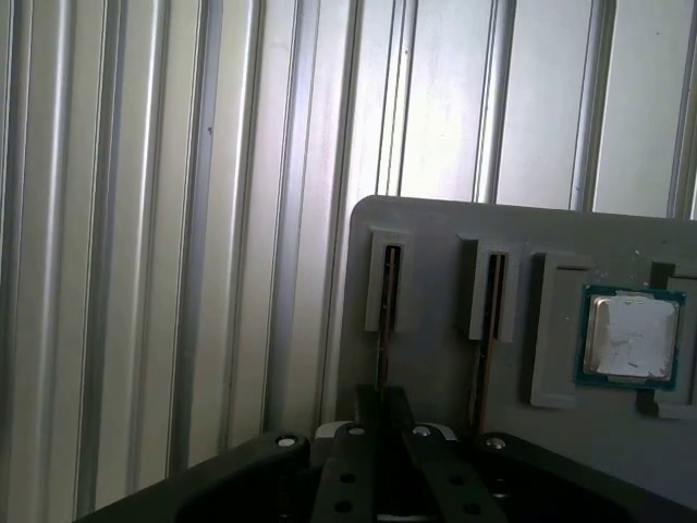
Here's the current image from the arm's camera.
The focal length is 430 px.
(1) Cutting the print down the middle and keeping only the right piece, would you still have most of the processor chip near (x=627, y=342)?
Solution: Yes.
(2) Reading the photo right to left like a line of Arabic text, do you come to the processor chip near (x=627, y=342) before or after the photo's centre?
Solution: Before.
